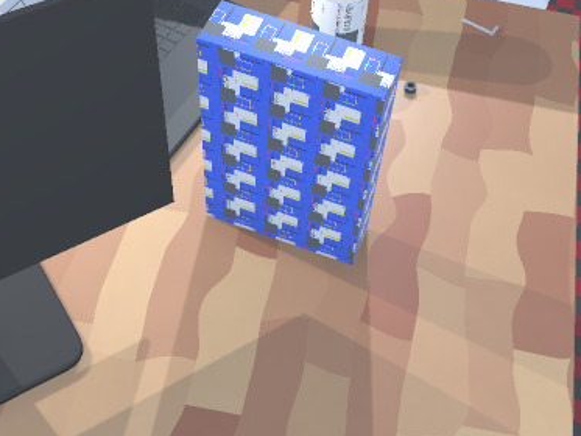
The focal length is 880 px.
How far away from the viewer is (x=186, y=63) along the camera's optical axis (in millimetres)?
1175

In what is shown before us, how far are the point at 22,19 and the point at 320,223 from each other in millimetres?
417

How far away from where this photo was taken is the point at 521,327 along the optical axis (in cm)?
98.8

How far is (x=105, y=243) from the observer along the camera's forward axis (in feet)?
3.371

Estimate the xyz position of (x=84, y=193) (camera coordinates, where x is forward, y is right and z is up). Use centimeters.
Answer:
(86.6, -19.7, 2.3)

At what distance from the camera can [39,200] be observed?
837mm

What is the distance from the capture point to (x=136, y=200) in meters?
0.919

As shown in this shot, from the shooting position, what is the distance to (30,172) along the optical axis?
80.1cm

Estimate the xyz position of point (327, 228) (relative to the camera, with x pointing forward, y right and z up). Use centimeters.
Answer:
(98.2, 4.2, -1.1)

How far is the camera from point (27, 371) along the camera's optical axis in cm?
92.6

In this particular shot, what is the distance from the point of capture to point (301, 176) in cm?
92.4

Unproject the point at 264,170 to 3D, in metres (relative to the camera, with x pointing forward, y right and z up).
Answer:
(0.940, -0.028, 0.051)

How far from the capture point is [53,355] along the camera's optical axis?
0.937 m
